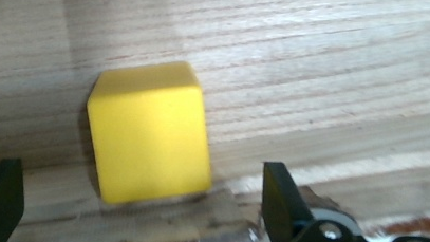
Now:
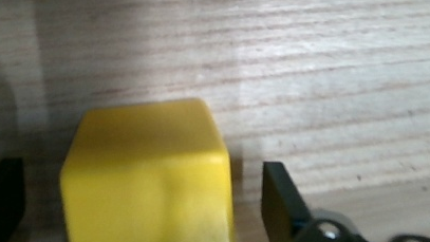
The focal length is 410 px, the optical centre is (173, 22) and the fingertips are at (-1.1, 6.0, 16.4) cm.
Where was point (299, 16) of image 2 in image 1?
out of view
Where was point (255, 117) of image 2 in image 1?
[228, 75]
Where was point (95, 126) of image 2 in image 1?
[109, 78]
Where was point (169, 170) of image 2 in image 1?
[161, 98]
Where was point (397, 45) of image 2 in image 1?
[334, 19]
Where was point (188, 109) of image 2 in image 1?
[177, 68]
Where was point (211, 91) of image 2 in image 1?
[194, 56]
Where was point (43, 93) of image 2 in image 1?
[70, 59]
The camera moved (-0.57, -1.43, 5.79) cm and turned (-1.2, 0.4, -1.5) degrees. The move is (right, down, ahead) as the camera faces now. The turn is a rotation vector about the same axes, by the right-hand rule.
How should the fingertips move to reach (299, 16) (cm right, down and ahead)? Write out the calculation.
Match in image 1: out of view, so can't triangulate
Estimated depth ≈ 16.5 cm
Right of the camera = (x - centre x) × depth / focal length = (299 - 173) × 16.5 / 410 = 5.1 cm
Down from the camera = (y - centre y) × depth / focal length = (16 - 22) × 16.5 / 410 = -0.2 cm
From the fingertips = (right, down, depth) - fingertips = (5.1, -0.2, 16.5) - (-1.1, 6.0, 16.4) = (6.2, -6.2, 0.1) cm
Between the fingers? no
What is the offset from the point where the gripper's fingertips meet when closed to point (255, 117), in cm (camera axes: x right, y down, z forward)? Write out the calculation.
Match in image 1: (228, 75)
Lens distortion: small
Without the rotation = (228, 75) rotated by (1.2, -0.4, 1.5) degrees = (224, 68)
Shift in y = 68 - 117 = -49 px
Pixels from centre = 68 - 22 = 46 px
Depth = (focal length × move down - pixels from centre × move ahead) / shift = (410 × (-1.43) - 46 × 5.79) / (-49) = (-586.3 - 266.34) / (-49) = -852.64 / (-49) = 17.4 cm
Right of the camera = (x - centre x) × depth / focal length = (255 - 173) × 17.4 / 410 = 3.5 cm
Down from the camera = (y - centre y) × depth / focal length = (117 - 22) × 17.4 / 410 = 4.0 cm
From the fingertips = (right, down, depth) - fingertips = (3.5, 4.0, 17.4) - (-1.1, 6.0, 16.4) = (4.6, -2.0, 1.0) cm
Between the fingers? maybe
